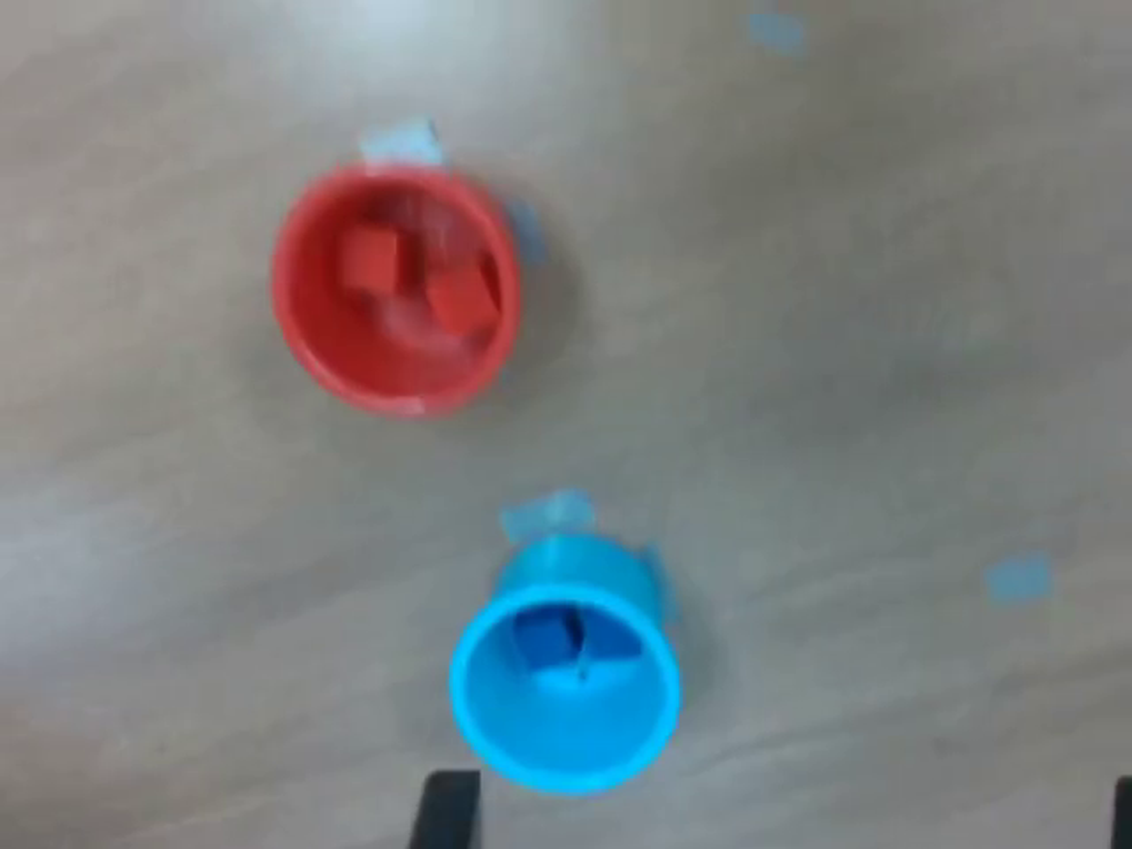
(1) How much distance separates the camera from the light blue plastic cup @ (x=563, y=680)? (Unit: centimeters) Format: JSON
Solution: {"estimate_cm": 54.2}
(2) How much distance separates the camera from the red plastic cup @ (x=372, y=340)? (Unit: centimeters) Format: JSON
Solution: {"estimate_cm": 47.1}
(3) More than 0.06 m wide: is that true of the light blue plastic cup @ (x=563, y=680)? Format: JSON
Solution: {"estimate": true}
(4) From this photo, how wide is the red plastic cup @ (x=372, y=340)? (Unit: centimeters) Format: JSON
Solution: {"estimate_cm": 9.3}
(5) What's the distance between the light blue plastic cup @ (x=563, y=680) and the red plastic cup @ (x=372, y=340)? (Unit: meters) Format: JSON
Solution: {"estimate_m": 0.198}
